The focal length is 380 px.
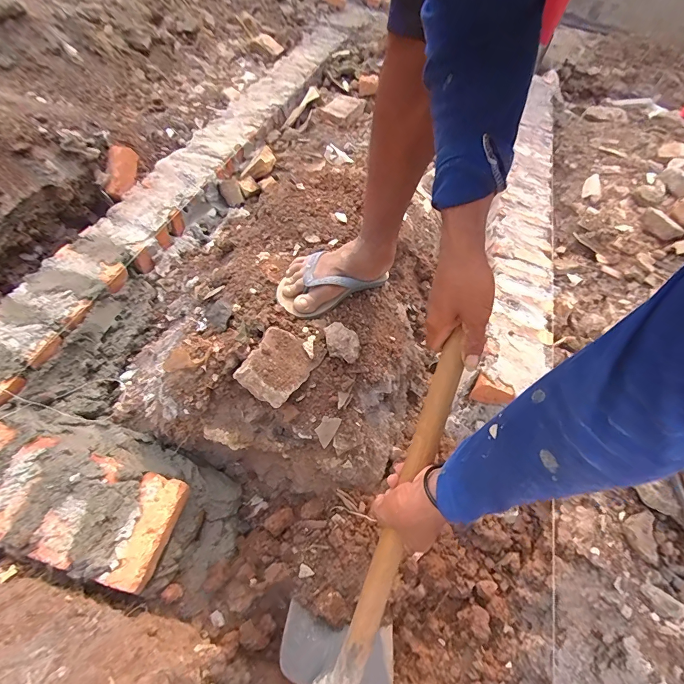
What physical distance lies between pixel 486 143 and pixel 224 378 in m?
0.490

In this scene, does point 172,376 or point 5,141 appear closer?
point 172,376

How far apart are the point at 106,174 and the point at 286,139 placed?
0.644m

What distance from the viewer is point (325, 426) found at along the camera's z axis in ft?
2.147

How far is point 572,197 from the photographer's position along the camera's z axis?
4.665 feet

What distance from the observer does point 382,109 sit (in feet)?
1.809

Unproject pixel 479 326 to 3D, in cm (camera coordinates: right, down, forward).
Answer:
(15.3, -1.7, 42.4)

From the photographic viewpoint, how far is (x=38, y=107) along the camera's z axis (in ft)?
3.913

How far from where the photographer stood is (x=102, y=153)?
107.8 centimetres

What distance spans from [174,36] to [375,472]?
76.22 inches

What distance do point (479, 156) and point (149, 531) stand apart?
68.9 cm

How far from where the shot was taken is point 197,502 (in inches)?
27.37

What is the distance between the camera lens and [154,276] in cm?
100.7

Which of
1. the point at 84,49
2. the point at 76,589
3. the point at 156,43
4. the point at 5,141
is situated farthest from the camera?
the point at 156,43

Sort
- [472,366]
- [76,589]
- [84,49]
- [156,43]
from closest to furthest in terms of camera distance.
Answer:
[472,366]
[76,589]
[84,49]
[156,43]

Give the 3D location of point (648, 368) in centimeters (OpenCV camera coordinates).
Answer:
(18.3, 1.6, 22.8)

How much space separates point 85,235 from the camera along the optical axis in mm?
975

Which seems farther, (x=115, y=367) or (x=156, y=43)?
(x=156, y=43)

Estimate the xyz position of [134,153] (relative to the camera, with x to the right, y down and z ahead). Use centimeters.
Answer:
(-63.4, -57.5, 116.6)

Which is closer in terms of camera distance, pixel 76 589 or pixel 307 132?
pixel 76 589

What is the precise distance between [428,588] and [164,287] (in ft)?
2.940

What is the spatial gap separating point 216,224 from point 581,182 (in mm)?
1330

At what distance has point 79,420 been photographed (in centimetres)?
75.3
